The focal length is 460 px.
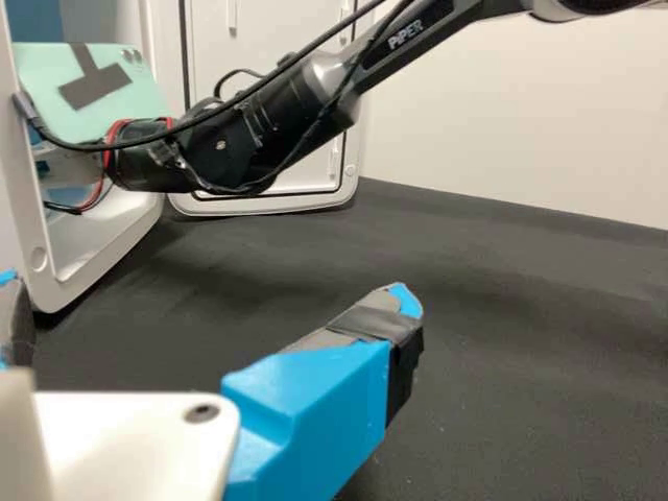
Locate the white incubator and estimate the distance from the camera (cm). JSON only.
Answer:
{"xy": [63, 244], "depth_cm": 41.5}

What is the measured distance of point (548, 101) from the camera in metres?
0.675

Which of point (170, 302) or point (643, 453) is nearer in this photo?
point (643, 453)

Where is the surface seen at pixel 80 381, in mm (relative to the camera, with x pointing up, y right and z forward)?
(-84, -163, 307)

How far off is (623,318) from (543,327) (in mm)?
93

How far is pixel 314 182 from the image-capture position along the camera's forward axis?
640 millimetres

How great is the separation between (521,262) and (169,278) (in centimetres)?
39.3

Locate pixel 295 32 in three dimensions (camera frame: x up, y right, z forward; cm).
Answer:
(25.6, -4.1, 55.0)

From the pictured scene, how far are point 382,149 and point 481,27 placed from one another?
22.2 centimetres

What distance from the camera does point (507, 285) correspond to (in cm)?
49.5

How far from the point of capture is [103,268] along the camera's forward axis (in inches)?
16.50

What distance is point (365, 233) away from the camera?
0.595 m

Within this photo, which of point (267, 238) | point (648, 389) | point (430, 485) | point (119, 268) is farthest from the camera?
point (267, 238)

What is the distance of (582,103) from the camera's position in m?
0.663

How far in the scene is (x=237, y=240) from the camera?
0.537m

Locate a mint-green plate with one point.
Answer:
[99, 77]

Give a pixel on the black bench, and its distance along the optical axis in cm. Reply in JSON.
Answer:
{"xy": [522, 313], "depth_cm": 44.6}

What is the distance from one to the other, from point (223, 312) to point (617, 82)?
1.988ft

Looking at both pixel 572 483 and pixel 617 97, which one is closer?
pixel 572 483

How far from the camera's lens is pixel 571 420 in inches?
12.67
